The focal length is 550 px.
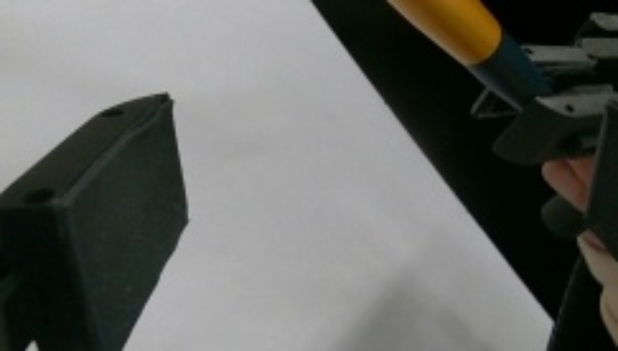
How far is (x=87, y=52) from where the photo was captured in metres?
0.28

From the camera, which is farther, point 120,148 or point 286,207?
point 286,207

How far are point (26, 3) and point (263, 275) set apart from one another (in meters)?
0.17

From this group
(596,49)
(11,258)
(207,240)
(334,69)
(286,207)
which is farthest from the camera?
(334,69)

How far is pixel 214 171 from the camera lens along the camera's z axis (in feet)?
0.94

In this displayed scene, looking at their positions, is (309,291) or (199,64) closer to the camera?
(309,291)

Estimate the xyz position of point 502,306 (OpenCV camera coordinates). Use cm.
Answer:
(16.0, 10.8, 44.1)

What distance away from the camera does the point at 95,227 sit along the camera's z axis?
0.258 feet

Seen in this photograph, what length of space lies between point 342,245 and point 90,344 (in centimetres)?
25.4

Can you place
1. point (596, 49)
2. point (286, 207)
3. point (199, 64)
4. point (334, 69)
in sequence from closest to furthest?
point (596, 49) < point (286, 207) < point (199, 64) < point (334, 69)

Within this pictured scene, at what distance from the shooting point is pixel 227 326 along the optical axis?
0.23 meters

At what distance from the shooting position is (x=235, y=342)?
0.23 meters

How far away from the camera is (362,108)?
47.9 centimetres

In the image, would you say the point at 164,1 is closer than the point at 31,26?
No

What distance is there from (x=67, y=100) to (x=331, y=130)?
0.20 metres

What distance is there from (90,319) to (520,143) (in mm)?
126

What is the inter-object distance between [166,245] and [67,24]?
0.21 meters

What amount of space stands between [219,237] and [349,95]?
0.25 m

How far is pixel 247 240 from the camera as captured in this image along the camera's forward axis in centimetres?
27.3

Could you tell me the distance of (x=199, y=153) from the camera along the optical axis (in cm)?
28.7

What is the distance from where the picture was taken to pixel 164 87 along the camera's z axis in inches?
11.81

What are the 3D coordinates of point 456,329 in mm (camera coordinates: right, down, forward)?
(100, 104, 363)

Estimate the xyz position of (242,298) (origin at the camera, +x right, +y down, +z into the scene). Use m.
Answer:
(-0.029, 0.055, 0.247)
